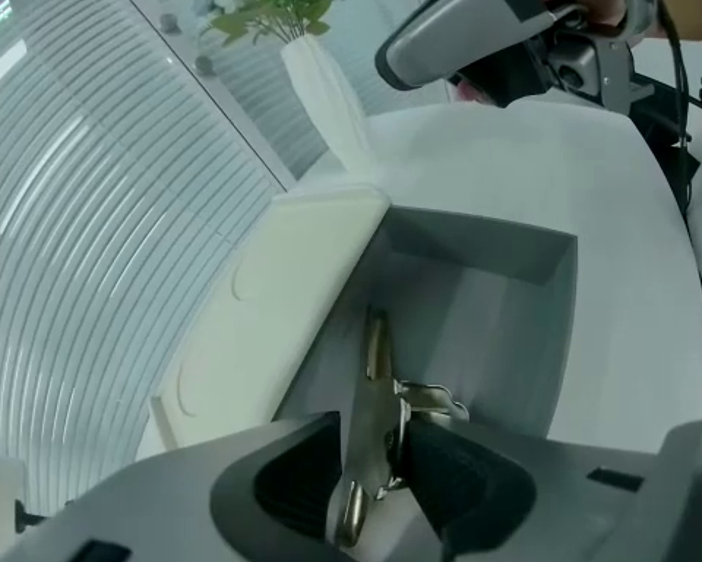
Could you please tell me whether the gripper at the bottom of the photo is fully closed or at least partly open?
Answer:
At least partly open
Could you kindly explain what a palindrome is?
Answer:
A palindrome is a word or phrase that reads the same forwards and backwards, such as "level".
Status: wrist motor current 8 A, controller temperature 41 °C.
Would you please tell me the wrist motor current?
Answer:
8 A
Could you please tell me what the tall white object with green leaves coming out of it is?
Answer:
A vase
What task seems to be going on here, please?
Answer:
A gripper seems to be picking up a shiny metal object from a grey box, or placing it there.
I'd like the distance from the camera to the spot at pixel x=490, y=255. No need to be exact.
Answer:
14 centimeters.
